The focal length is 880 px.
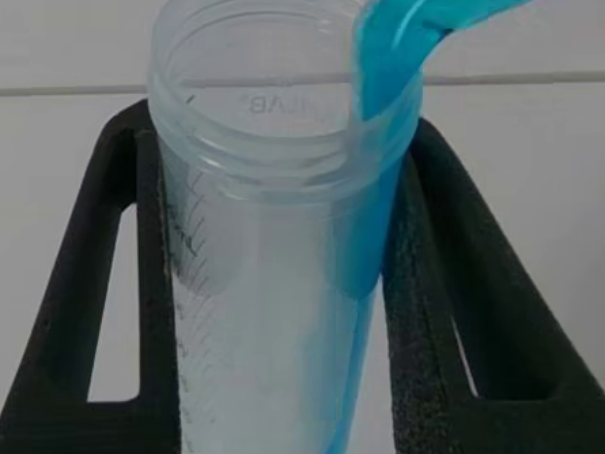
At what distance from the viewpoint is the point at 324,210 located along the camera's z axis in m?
0.110

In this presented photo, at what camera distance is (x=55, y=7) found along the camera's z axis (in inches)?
17.23

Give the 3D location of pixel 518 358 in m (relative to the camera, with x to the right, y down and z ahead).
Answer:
(0.021, 0.013, 0.090)

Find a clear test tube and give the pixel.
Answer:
(261, 335)

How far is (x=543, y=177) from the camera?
393mm

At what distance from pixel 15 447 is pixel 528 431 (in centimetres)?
4.4

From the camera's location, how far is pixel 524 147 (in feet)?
1.316

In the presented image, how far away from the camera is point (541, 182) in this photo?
1.285 ft

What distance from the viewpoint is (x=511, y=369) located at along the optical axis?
9.1 centimetres

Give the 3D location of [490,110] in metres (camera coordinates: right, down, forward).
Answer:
(0.084, -0.054, 0.410)

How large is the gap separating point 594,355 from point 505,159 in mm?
92

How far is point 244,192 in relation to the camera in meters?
0.108

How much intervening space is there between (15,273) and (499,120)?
0.227 meters

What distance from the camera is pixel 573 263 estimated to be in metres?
0.374
